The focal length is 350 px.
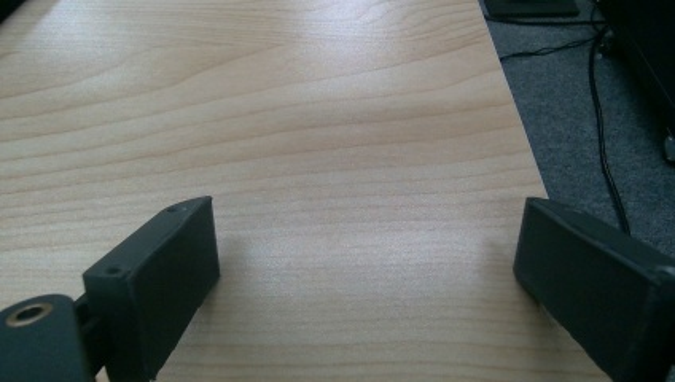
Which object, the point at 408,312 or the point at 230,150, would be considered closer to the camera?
the point at 408,312

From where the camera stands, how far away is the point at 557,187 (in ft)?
2.905

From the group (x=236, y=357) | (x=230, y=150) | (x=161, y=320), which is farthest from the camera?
(x=230, y=150)

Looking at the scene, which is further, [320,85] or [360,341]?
[320,85]

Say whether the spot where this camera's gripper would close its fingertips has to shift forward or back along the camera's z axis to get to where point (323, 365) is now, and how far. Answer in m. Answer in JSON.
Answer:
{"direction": "back", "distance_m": 0.022}

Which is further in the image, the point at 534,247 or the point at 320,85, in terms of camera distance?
the point at 320,85

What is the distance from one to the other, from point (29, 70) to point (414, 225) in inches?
6.35

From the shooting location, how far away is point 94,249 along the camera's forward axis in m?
0.104

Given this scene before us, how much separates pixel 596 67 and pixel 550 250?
4.333ft

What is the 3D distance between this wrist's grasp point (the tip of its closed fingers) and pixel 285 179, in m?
0.029

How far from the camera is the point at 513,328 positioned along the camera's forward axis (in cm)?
9.4

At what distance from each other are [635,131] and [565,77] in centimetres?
24.6

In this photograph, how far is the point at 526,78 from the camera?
3.463 feet

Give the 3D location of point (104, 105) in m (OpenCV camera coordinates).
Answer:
(-0.087, -0.032, 0.129)

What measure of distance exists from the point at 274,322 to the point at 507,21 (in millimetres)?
1387

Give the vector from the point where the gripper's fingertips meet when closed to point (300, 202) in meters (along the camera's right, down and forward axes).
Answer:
(-0.021, -0.005, -0.001)

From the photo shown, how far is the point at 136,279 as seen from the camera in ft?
0.190

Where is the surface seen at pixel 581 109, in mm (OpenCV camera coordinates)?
(716, -242, 998)

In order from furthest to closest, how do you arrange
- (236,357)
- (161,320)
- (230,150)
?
(230,150), (236,357), (161,320)

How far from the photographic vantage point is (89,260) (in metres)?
0.102

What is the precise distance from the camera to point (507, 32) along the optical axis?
45.41 inches

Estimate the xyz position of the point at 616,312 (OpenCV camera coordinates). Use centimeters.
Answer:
(5.0, 2.1, 6.1)

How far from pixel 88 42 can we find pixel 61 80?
0.022 m

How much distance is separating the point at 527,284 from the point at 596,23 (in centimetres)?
148.7

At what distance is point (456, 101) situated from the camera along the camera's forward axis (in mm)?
131

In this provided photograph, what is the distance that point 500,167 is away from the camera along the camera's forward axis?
0.387 ft

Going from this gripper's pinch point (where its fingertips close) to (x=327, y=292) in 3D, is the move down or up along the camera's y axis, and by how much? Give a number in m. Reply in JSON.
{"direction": "down", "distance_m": 0.020}
